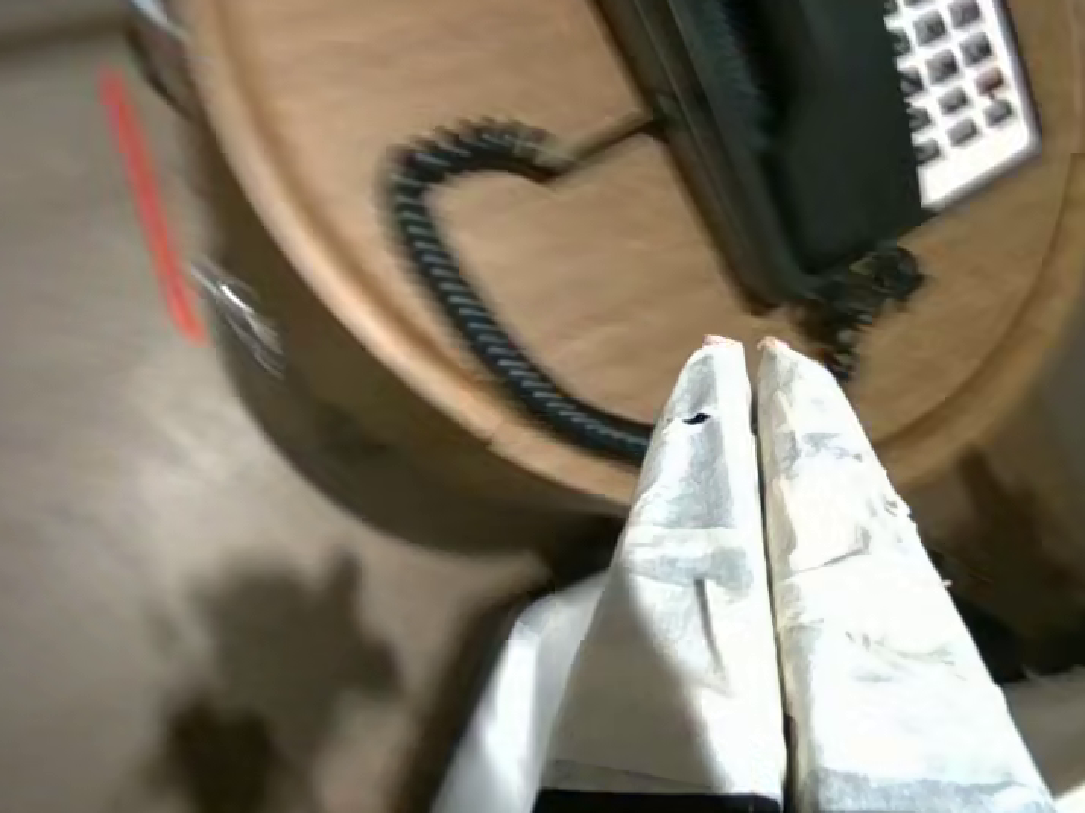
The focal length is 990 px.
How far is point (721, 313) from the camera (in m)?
0.379
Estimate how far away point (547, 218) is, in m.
0.355
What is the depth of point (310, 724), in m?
0.865
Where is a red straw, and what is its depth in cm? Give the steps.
Position in the image: (129, 137)
Opposite edges: (108, 71), (190, 340)
Size in pixels = √((190 − 108)² + (340 − 71)²) = 281 px
Actual size ≈ 23.5 cm
Depth = focal length × actual size / size in pixels = 990 × 23.5 / 281 = 82.8 cm
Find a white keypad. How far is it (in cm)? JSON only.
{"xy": [974, 125], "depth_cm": 37.8}
